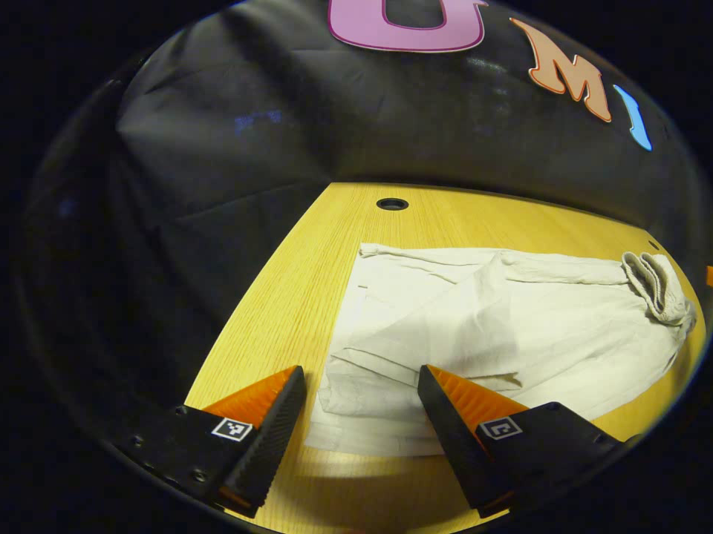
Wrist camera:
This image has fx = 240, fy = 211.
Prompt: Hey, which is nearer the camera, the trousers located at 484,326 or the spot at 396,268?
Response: trousers located at 484,326

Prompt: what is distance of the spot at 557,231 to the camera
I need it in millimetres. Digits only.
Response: 307

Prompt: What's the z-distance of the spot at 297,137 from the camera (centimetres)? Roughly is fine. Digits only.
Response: 37

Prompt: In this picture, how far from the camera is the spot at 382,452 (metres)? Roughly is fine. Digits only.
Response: 0.09

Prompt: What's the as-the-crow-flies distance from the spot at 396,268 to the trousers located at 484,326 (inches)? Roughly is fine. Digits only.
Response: 4

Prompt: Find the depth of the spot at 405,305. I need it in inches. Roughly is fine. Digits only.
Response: 8

